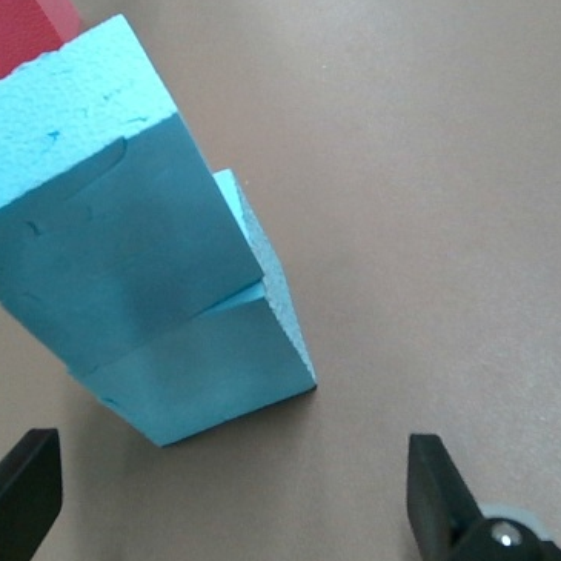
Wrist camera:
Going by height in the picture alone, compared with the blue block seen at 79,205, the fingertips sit lower.
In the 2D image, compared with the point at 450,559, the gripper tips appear higher.
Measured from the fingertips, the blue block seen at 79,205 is 8.0 cm away.
